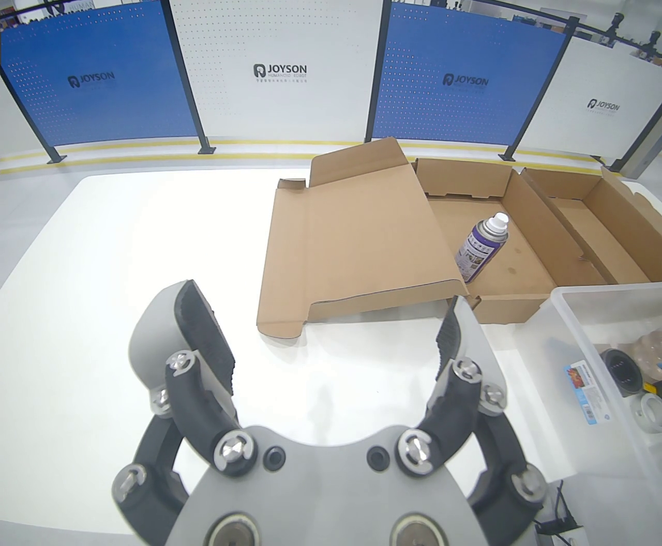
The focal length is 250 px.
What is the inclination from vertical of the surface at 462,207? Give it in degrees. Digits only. 89
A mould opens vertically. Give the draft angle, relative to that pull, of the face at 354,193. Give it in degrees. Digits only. 74
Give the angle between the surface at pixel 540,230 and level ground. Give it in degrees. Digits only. 85
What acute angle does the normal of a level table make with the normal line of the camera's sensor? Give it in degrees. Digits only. 38
